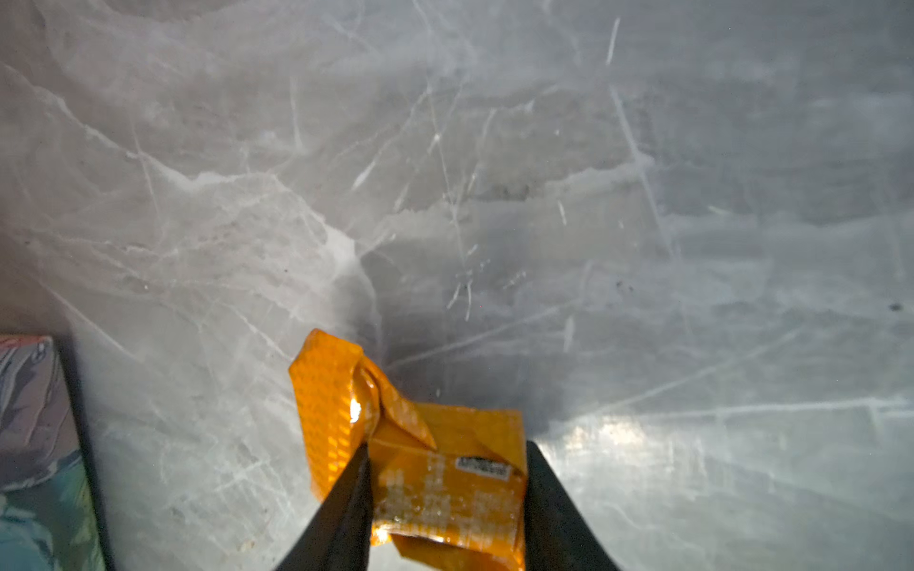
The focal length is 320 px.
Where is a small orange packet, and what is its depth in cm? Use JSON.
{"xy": [445, 455], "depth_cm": 7.9}
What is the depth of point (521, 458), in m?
0.08
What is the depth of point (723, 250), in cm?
9.6
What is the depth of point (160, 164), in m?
0.13
